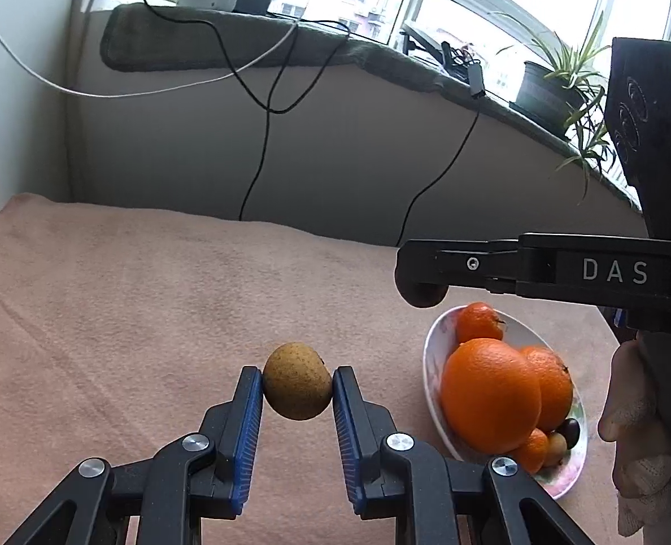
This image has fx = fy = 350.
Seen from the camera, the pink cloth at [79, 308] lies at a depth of 191 mm.
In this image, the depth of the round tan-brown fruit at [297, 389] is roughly 111 mm.
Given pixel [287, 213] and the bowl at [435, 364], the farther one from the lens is pixel [287, 213].
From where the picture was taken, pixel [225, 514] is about 62 mm away.
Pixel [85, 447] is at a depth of 132 mm.
